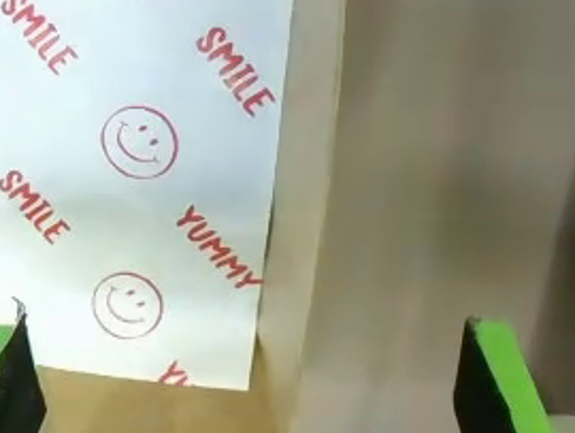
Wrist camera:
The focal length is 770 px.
Question: Distance of the spot at pixel (414, 107) from camera < 0.4 meters?
Answer: yes

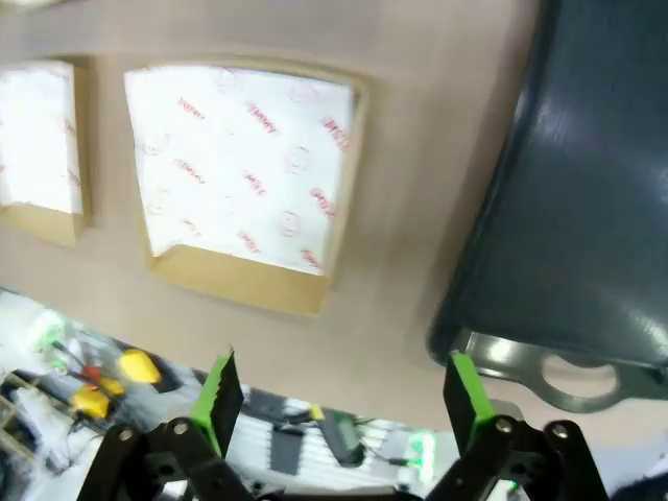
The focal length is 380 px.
Question: Distance of the spot at pixel (239, 356) from camera < 0.18 meters?
Answer: no

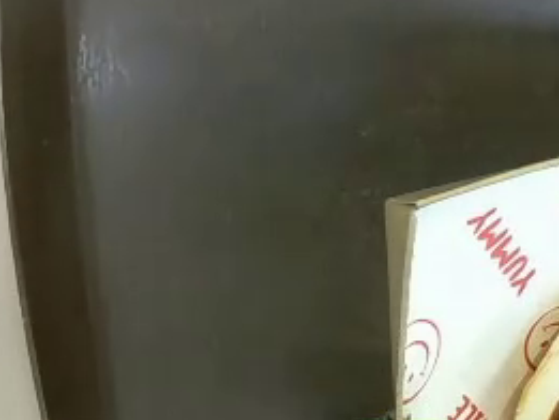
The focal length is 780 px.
Question: Distance of the spot at pixel (527, 56) from camera < 0.4 meters?
Answer: yes

